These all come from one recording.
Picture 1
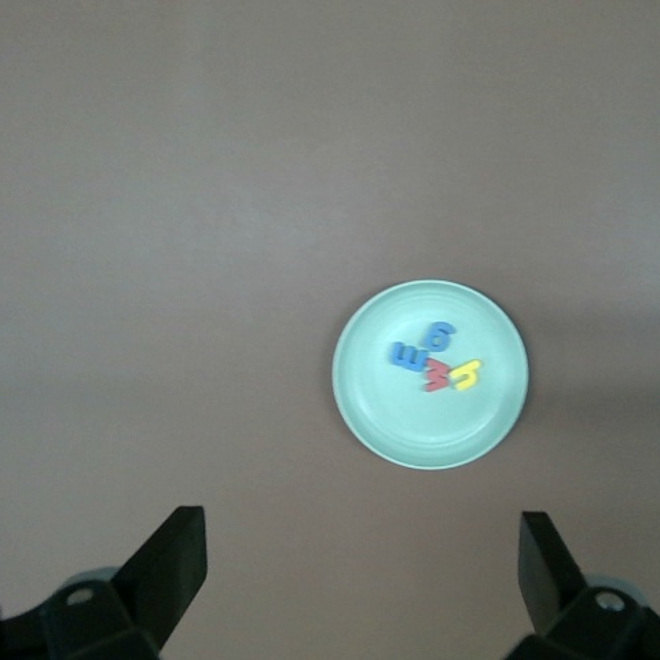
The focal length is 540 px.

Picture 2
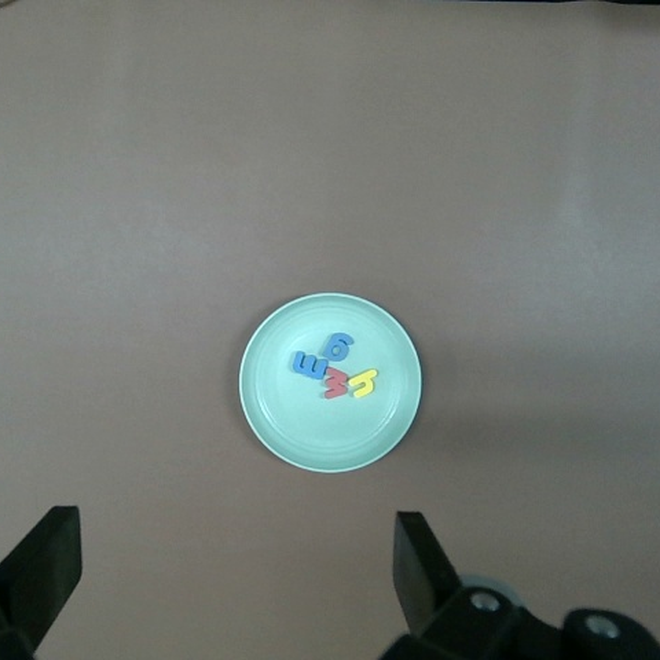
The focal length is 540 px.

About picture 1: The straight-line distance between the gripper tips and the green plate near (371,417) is 41.6cm.
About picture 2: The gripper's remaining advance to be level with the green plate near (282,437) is 43.9cm.
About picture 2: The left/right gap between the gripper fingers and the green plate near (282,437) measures 2.1cm right.
